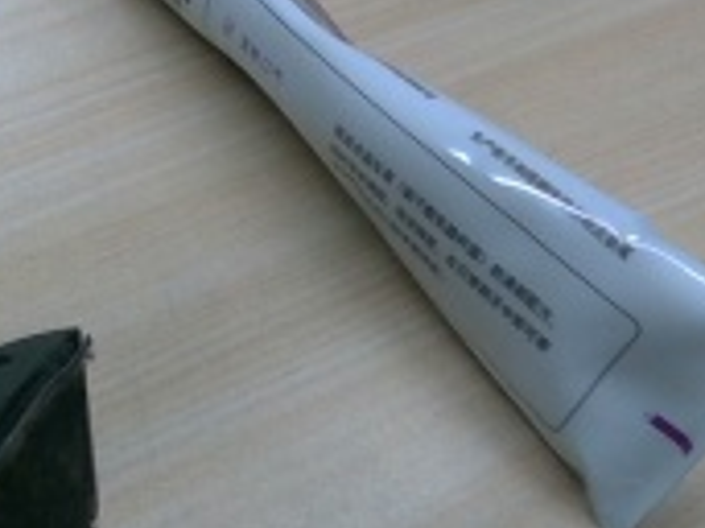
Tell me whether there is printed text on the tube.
Yes, the tube has printed text on it.
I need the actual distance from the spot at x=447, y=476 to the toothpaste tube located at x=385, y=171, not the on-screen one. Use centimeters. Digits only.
5.3
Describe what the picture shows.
A white squeeze tube with dark printed text lies on a light wood-grain surface, with part of a dark object at the lower left edge.
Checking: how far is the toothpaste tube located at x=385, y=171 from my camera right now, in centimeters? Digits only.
15.6
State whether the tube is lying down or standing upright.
Lying down
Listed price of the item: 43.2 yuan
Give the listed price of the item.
43.2 yuan
